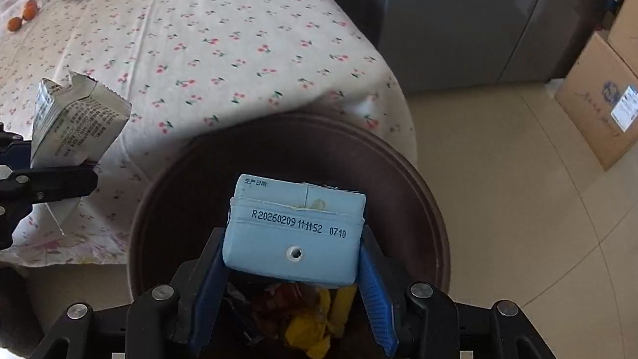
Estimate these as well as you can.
Q: Would the horizontal pixel coordinate of the centre be smaller than that of the open brown bin @ x=427, y=205? Return JSON.
A: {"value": "yes"}
Q: Which image direction, right or left, takes a centred tool toward the open brown bin @ x=427, y=205? Return JSON.
A: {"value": "right"}
